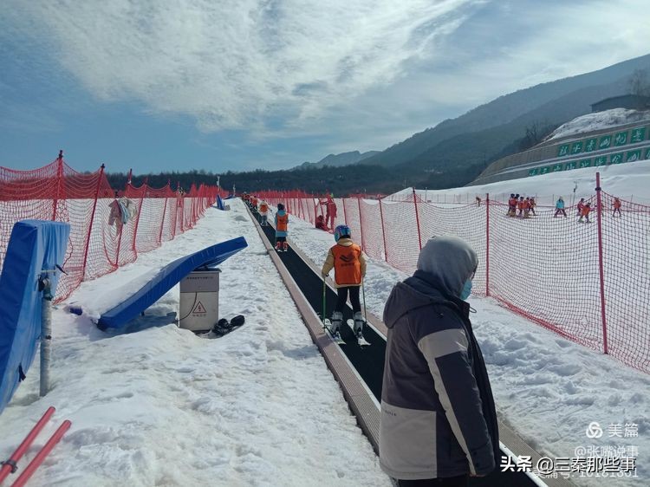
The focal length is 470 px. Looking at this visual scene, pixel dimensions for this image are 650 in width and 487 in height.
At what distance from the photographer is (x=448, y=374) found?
7.03 feet

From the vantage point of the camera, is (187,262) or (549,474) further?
(187,262)

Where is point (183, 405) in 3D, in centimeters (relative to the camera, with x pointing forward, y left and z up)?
(468, 142, -163)

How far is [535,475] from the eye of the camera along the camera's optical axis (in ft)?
12.5

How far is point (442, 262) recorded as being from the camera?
237 cm

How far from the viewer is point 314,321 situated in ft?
27.4

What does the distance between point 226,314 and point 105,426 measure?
4.91 m

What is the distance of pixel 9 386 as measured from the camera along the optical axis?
429cm

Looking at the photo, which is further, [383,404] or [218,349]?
[218,349]

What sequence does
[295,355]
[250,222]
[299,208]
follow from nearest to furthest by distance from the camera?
[295,355] → [250,222] → [299,208]

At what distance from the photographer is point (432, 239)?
248 cm

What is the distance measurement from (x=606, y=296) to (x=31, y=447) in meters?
10.3

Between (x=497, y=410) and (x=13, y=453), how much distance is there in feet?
14.3

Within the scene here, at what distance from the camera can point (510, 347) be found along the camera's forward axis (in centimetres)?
655

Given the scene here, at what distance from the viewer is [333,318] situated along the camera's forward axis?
7500 mm

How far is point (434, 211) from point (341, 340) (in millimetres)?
24288

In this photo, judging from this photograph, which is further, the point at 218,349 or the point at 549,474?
the point at 218,349

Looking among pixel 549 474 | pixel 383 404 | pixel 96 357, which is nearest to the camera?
pixel 383 404

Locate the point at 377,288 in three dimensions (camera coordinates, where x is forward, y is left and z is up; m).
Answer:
(11.19, -1.26, -1.09)

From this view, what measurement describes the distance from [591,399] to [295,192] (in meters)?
47.7

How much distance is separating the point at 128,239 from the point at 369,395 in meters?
14.3

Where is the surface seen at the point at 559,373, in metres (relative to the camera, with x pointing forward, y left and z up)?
(5.63, -2.83, -1.57)

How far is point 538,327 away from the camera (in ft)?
24.9
